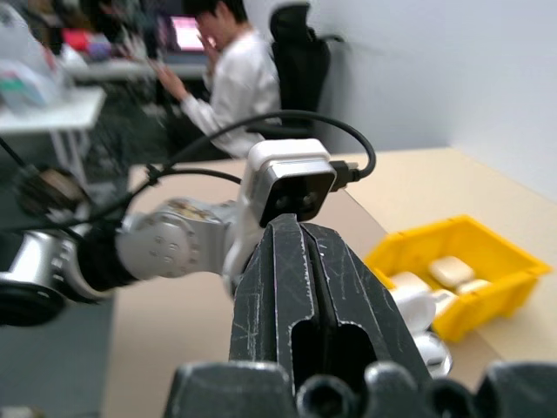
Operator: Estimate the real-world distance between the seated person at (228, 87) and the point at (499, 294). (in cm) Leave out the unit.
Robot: 105.9
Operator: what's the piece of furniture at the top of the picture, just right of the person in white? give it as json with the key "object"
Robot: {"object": "black office chair"}
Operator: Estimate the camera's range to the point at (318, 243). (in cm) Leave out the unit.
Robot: 7.7
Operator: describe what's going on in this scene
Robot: a dark, scratched gripper points out over a light tabletop, with a white and silver robot arm carrying a camera-like device and a black cable beside it. a yellow bin with some white items in it sits on the right. in the blurry background, someone in a white top is sitting near a desk with a lit screen.
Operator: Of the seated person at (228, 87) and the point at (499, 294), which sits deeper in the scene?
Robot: seated person at (228, 87)
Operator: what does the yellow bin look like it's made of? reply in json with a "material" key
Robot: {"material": "plastic"}
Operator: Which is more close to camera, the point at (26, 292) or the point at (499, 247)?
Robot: point at (26, 292)
